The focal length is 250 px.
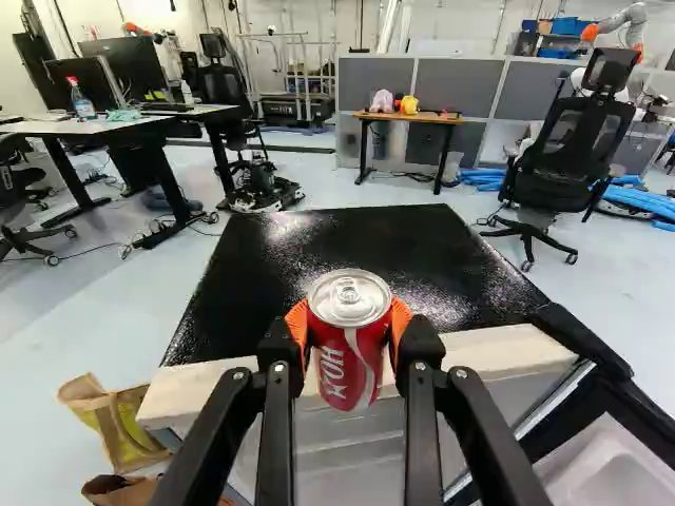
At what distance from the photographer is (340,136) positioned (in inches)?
123.77

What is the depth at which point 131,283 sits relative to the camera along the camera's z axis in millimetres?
1524

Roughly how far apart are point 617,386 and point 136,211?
309.3 centimetres

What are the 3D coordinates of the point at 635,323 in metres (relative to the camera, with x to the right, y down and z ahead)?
(1.545, 0.316, 1.311)

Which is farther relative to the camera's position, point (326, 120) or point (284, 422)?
point (326, 120)

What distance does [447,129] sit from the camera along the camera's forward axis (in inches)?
99.69

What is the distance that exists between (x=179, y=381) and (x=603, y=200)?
3.468 m

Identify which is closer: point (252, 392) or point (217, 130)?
point (252, 392)

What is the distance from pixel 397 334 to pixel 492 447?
69 millimetres

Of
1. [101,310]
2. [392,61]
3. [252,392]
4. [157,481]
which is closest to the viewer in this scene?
[252,392]

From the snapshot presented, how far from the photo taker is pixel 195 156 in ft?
12.218

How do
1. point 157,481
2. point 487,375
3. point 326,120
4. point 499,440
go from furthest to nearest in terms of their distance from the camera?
point 326,120 → point 157,481 → point 487,375 → point 499,440

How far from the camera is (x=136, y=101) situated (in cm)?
173.3

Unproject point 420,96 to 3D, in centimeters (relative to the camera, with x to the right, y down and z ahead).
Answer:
(75.6, -176.4, 262.9)

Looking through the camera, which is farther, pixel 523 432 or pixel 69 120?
pixel 69 120

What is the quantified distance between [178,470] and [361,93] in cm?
325.7

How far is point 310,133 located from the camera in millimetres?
4928

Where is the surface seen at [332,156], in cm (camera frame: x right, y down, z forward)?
(-23.1, -161.6, 377.2)

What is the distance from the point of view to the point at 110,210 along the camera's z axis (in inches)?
91.32

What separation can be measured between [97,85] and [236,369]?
2314 mm

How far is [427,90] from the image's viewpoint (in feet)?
8.498

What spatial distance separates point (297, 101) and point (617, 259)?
5233 millimetres

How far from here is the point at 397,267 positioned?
1.259 feet
